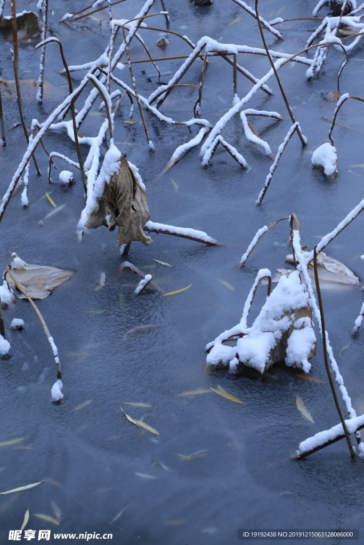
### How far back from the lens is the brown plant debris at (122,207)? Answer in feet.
approx. 6.1 ft

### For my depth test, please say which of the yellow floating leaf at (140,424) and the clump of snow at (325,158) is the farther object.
the clump of snow

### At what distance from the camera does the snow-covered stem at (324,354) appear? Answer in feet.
approx. 4.8 ft

